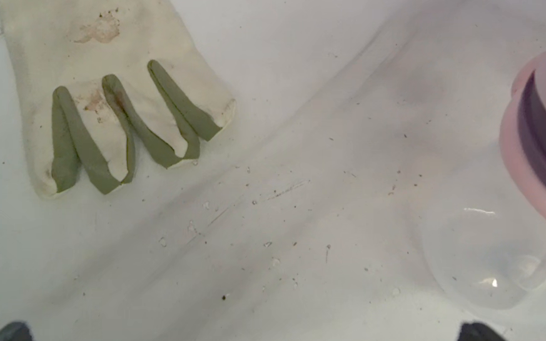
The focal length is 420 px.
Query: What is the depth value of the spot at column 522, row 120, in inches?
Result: 5.9 inches
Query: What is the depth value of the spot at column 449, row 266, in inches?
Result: 10.2 inches
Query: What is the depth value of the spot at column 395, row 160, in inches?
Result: 11.3 inches
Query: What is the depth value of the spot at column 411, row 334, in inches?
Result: 9.6 inches
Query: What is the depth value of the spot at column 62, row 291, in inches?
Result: 10.1 inches
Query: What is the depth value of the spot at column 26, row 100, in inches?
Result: 12.0 inches
